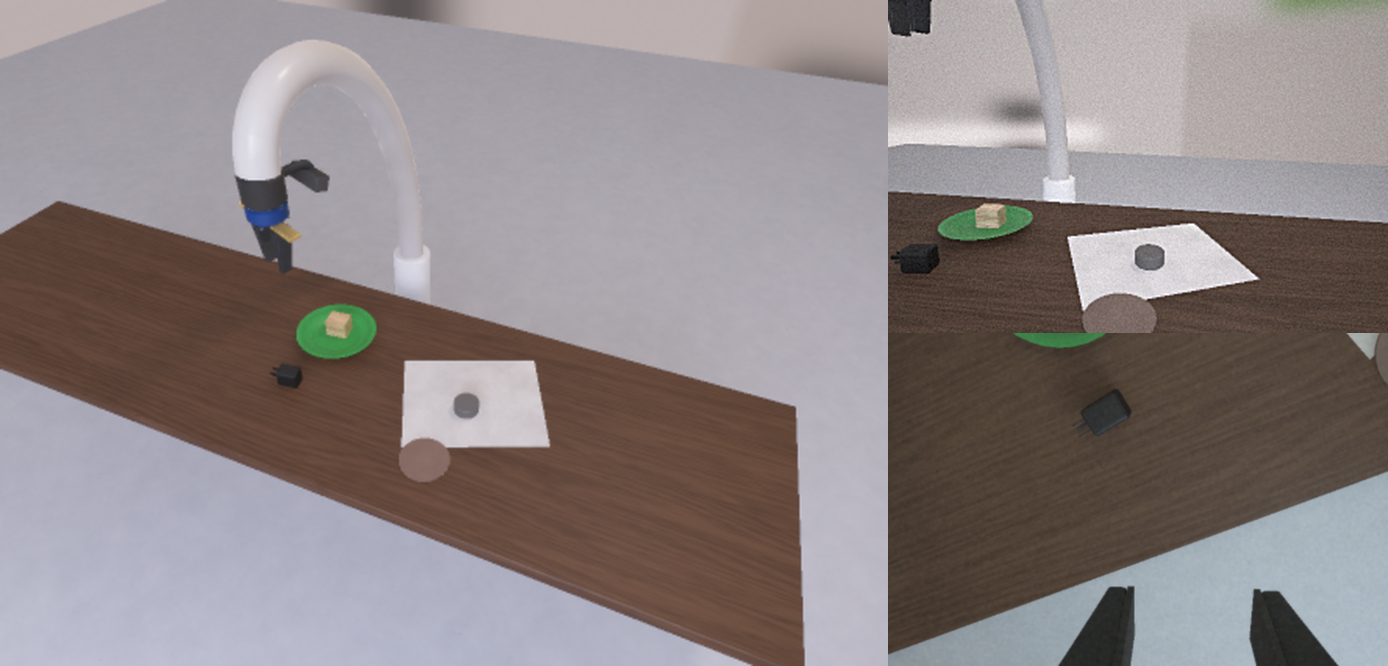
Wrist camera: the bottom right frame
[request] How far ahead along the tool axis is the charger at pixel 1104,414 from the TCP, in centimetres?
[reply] It's 28.8 cm.
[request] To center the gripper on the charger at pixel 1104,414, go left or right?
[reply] It's left for the charger at pixel 1104,414.
